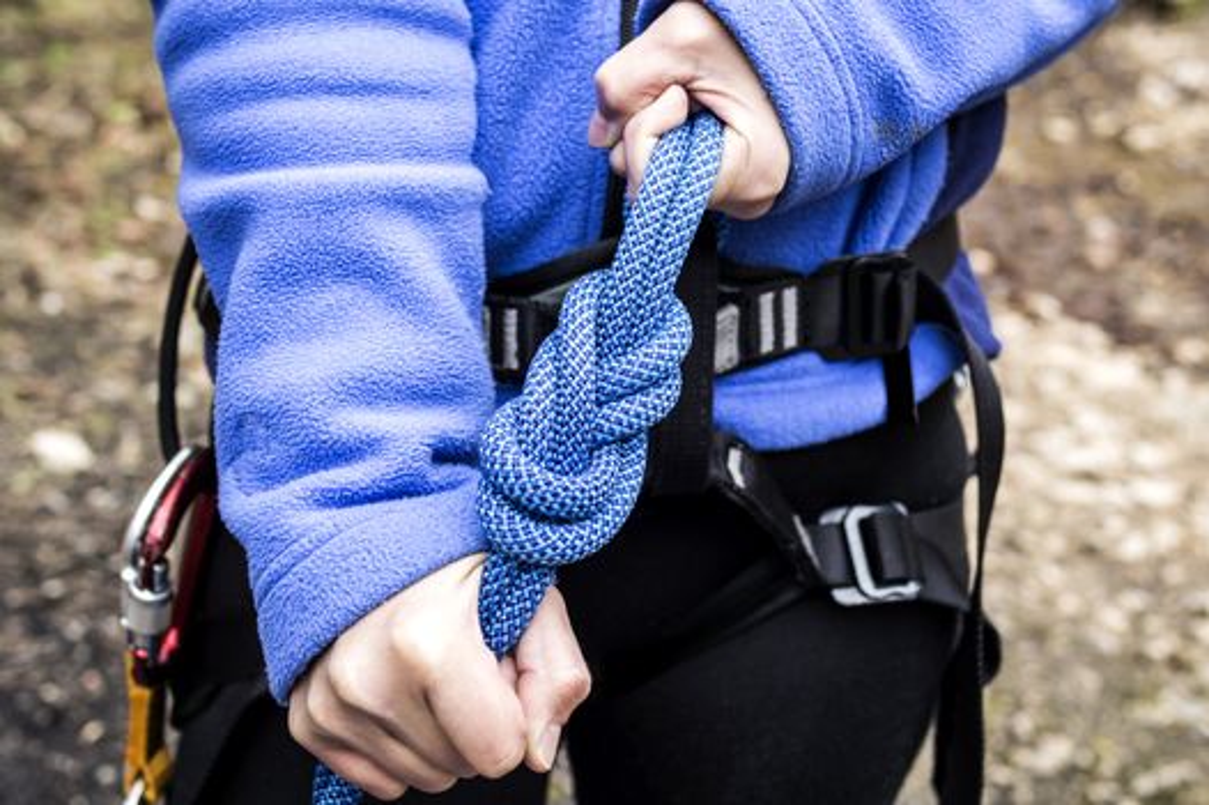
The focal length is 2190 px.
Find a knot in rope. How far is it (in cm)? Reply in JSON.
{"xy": [594, 396], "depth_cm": 86.8}
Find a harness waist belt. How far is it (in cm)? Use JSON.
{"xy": [745, 304], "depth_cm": 101.0}
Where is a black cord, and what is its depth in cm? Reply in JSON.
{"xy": [173, 350], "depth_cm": 112.0}
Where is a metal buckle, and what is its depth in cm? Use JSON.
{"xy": [860, 560], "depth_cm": 105.6}
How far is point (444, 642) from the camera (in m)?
0.84
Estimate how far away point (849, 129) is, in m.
0.93
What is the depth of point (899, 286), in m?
1.03
